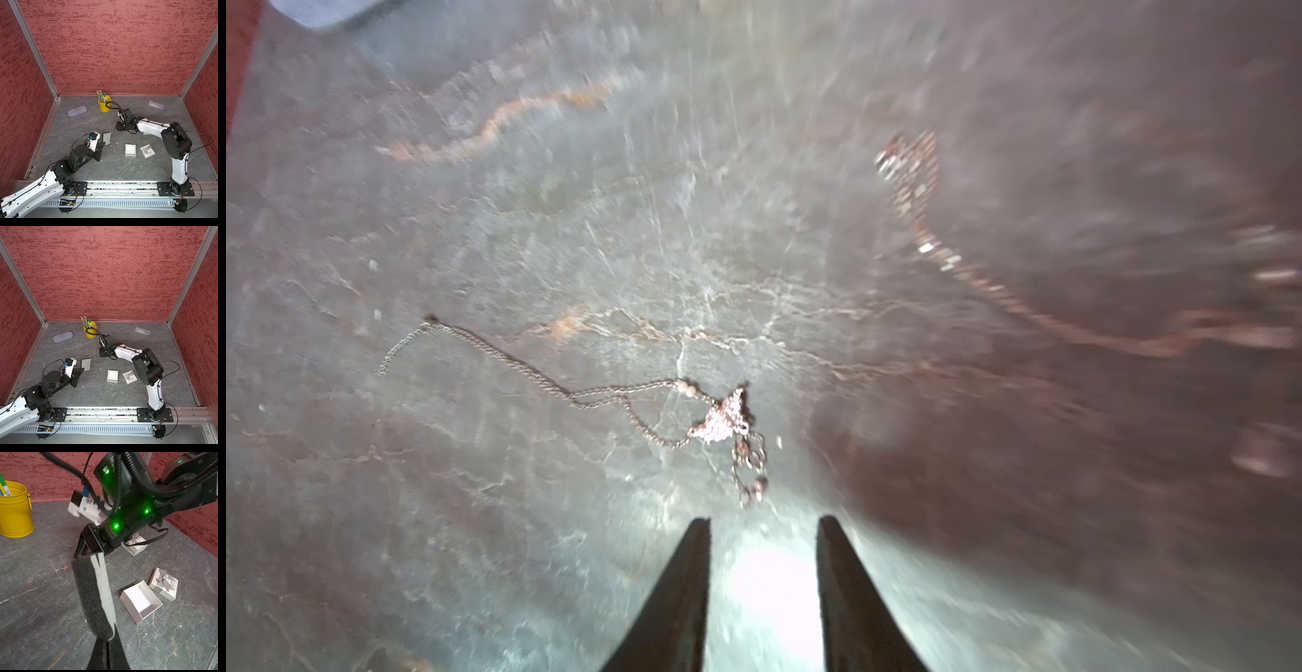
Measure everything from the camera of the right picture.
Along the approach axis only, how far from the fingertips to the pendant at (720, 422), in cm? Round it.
About 5 centimetres
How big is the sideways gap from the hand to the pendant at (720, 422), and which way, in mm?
Left: 14 millimetres
